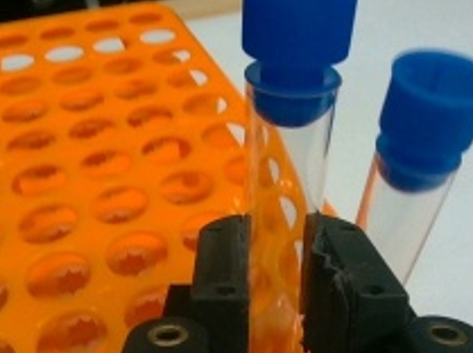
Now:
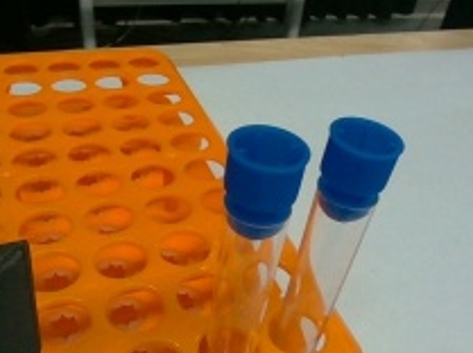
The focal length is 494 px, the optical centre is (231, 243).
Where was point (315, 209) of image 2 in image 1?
[374, 178]
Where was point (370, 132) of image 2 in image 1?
[446, 68]
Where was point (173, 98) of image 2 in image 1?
[182, 55]
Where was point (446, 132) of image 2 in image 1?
out of view
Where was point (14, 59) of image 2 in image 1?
[2, 31]
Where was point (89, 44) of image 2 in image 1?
[93, 11]
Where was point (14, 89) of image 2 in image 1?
[5, 64]
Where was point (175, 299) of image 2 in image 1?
hidden
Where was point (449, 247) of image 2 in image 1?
out of view
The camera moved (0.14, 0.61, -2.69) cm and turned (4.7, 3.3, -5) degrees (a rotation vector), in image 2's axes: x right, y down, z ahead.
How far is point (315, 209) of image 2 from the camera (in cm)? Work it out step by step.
In image 1: (374, 178)
Lens distortion: small
With the camera's turn undone = (374, 178) rotated by (-4.7, -3.3, 5) degrees = (346, 231)
Shift in x = 346 - 315 = 31 px
Pixels from centre = 346 - 231 = 115 px
Depth = (focal length · move right - pixels from centre · move ahead) / shift = (494 · 0.14 - 115 · (-2.69)) / 31 = (69.16 - (-309.35)) / 31 = 378.51 / 31 = 12.2 cm
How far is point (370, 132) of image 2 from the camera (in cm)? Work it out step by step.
In image 1: (446, 68)
Lens distortion: small
With the camera's turn undone = (446, 68) rotated by (-4.7, -3.3, 5) degrees = (420, 133)
Shift in x = 420 - 370 = 50 px
Pixels from centre = 420 - 231 = 189 px
Depth = (focal length · move right - pixels from centre · move ahead) / shift = (494 · 0.14 - 189 · (-2.69)) / 50 = (69.16 - (-508.41)) / 50 = 577.57 / 50 = 11.6 cm
